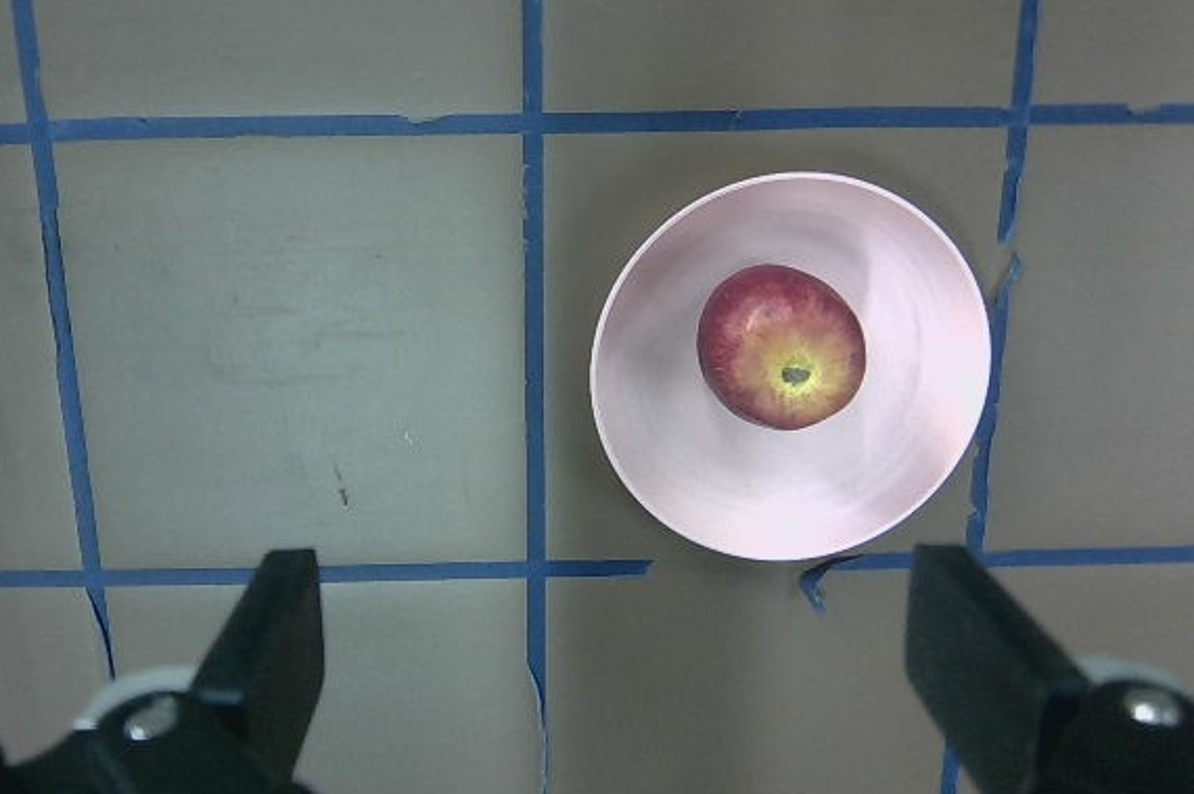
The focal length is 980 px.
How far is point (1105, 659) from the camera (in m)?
0.548
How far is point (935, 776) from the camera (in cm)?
56.4
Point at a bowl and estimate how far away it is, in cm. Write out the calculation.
Position in the image: (741, 487)
Edge pixels: (647, 509), (934, 222)
Size in the image = sqrt((934 - 647)^2 + (509 - 222)^2) = 406 px
Actual size: about 19.5 cm
Distance = focal length * actual size / size in the image = 980 * 19.5 / 406 = 47.1 cm
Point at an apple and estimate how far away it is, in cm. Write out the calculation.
Position in the image: (778, 335)
Edge pixels: (718, 286), (841, 409)
Size in the image = sqrt((841 - 718)^2 + (409 - 286)^2) = 174 px
Actual size: about 7.7 cm
Distance = focal length * actual size / size in the image = 980 * 7.7 / 174 = 43.4 cm
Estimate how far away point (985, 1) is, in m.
0.465
